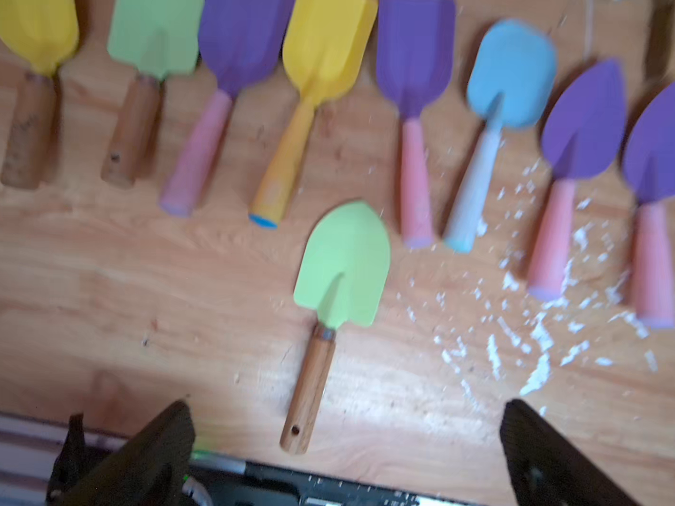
Projected onto the approach axis, the distance from the fingertips to the purple shovel at (416, 27) comes to 262 mm.
To line the gripper up with the purple shovel at (416, 27), it needs to move 63 mm to the right.
To face the purple shovel at (416, 27) head-on, the arm should shift in its camera frame up.
